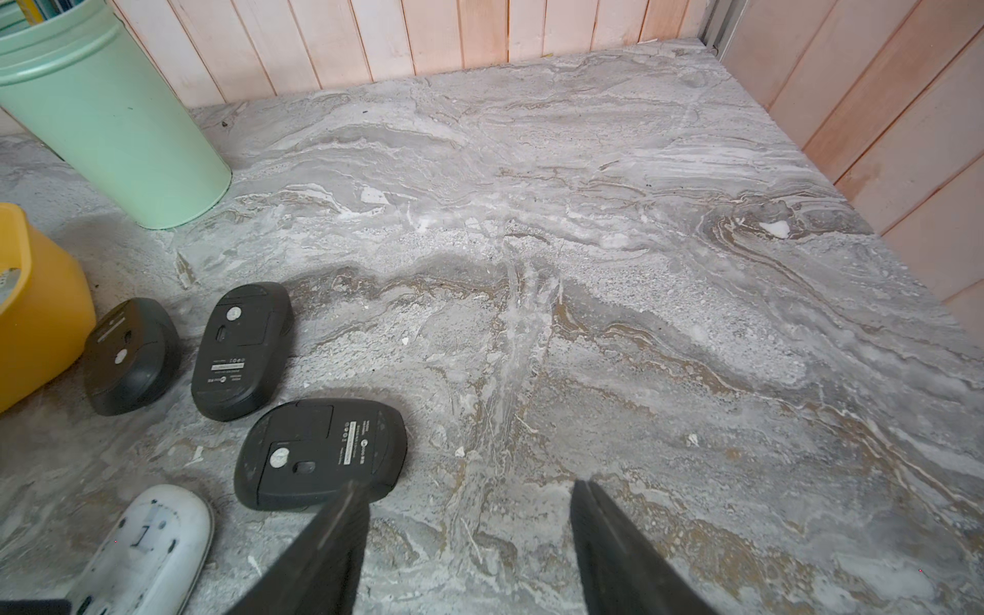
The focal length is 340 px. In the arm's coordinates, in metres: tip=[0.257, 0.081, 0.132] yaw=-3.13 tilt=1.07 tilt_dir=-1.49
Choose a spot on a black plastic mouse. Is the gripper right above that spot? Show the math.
Black plastic mouse: pixel (247, 336)
Where the gripper would land: (499, 529)
Offset right in the image ≈ -0.173 m
Offset up in the image ≈ 0.107 m
Image right, in the arm's axes = (cos(yaw), sin(yaw)) = (cos(-3.13), sin(-3.13)) = (-1.000, -0.012)
Image up, in the arm's axes = (-sin(yaw), cos(yaw)) = (0.012, -1.000)
Move = offset right × image right + offset up × image up = -0.173 × (-1.000, -0.012) + 0.107 × (0.012, -1.000) = (0.174, -0.105) m
Goal = tip + move = (0.257, 0.081) + (0.174, -0.105) = (0.431, -0.024) m
Distance to move = √(0.174² + (-0.105)²) = 0.203 m
Lined up (within 0.02 m)? 0.203 ≥ 0.02, so no
